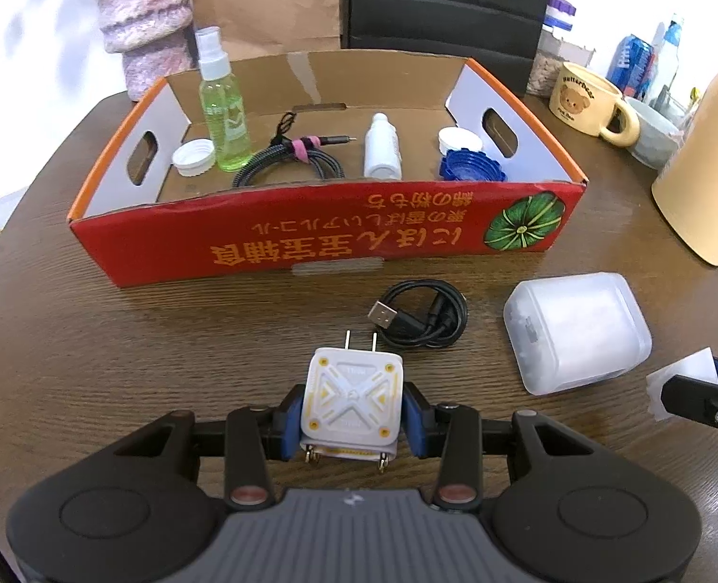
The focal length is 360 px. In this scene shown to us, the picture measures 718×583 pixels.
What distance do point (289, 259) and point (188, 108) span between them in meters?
0.251

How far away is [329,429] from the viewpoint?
0.125 metres

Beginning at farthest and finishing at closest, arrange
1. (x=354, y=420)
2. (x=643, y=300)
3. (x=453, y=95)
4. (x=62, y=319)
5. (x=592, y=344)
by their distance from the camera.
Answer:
(x=453, y=95), (x=643, y=300), (x=62, y=319), (x=592, y=344), (x=354, y=420)

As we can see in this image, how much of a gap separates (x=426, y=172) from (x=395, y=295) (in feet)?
0.458

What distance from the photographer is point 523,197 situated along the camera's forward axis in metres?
0.191

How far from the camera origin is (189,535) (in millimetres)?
43

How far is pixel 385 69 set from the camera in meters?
0.322

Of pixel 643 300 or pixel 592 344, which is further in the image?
pixel 643 300

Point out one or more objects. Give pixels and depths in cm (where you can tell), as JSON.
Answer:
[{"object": "white plug adapter", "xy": [351, 403], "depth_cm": 13.0}, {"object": "red cardboard box", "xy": [309, 243], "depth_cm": 20.7}, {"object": "white bottle", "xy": [382, 148], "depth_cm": 26.4}, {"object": "frosted plastic case", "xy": [578, 331], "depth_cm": 16.7}, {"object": "coiled black USB cable", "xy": [423, 315]}, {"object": "bundled braided cable", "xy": [290, 160]}]

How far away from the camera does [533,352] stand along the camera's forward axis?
0.577 feet

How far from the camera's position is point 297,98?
0.340m

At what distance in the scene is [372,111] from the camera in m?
0.352

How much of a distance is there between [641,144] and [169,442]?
1.885 feet

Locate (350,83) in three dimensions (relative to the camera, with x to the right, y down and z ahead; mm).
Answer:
(-8, -222, 333)

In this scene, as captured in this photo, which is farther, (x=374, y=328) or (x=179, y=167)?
(x=179, y=167)

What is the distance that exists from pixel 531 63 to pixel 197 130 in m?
0.444

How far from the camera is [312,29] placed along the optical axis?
14.86 inches

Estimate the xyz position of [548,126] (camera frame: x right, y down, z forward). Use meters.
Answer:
(0.247, -0.217, 0.380)
